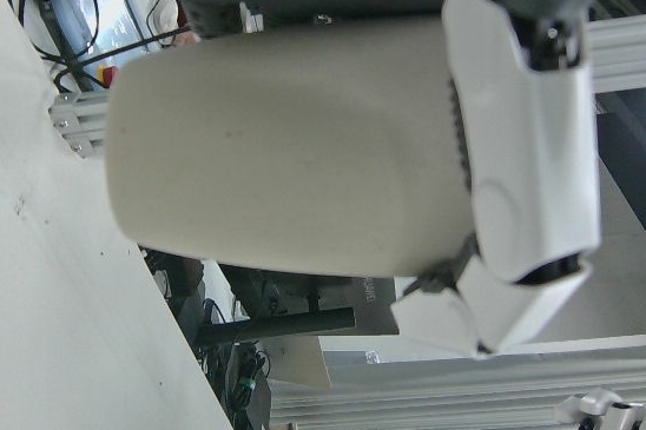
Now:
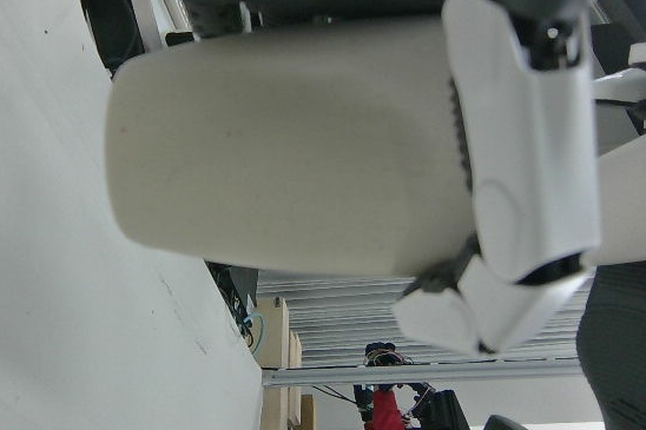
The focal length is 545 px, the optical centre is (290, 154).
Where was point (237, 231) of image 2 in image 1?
moved
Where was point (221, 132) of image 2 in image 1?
moved
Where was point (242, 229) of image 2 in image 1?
moved
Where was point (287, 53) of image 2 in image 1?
moved
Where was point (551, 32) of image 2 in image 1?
on the gripper
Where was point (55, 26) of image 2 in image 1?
[109, 246]
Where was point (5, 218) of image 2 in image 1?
out of view
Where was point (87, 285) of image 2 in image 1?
out of view
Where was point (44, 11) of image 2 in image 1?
[100, 237]
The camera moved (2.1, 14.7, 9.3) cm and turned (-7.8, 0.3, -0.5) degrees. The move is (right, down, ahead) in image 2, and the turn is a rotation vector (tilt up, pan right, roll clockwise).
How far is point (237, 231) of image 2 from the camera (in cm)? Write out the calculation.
Match in image 1: it moved, so can't triangulate
Estimated depth ≈ 11.7 cm
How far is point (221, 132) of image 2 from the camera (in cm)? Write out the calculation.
Match in image 1: it moved, so can't triangulate
Estimated depth ≈ 11.5 cm
